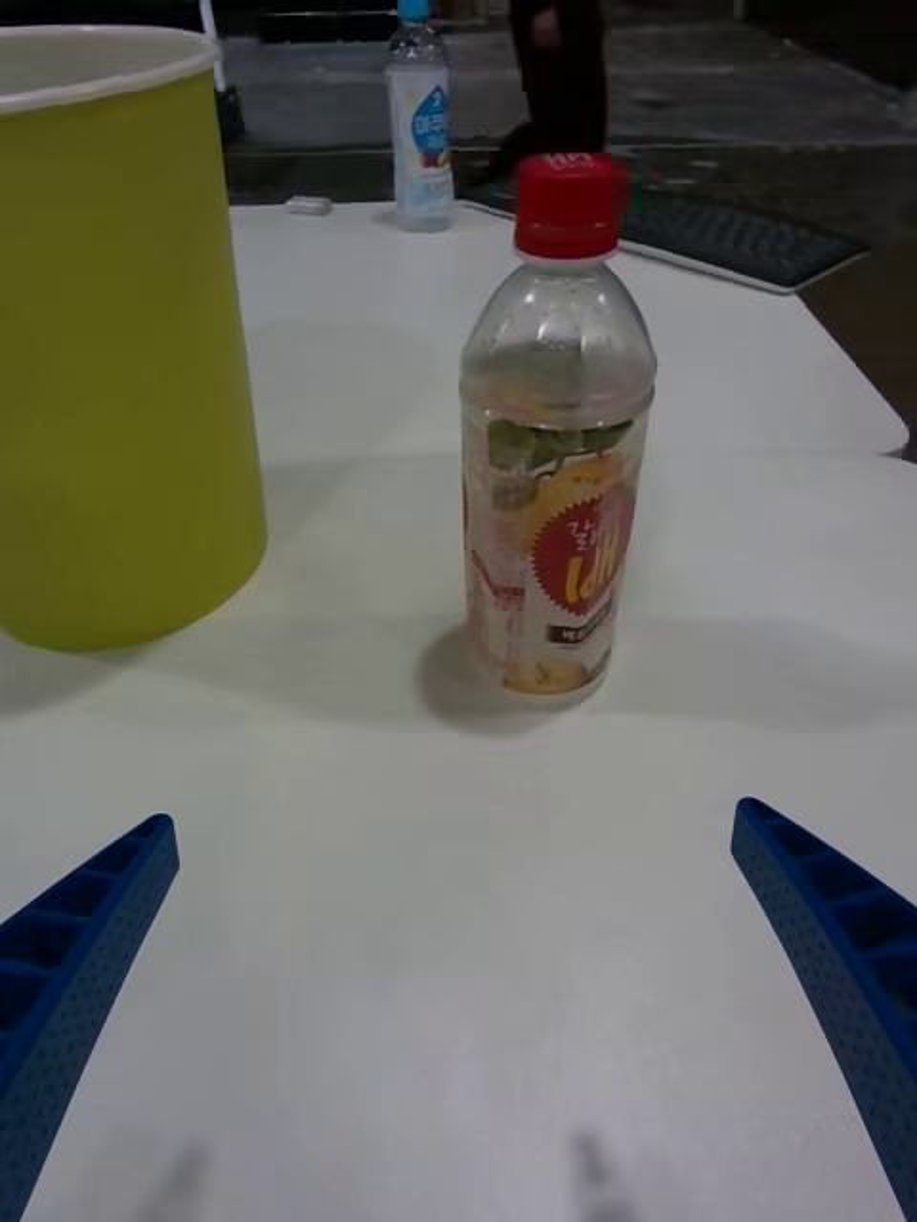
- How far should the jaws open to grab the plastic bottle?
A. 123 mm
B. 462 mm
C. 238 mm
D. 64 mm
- D. 64 mm
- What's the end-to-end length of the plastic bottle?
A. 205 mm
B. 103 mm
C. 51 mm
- A. 205 mm
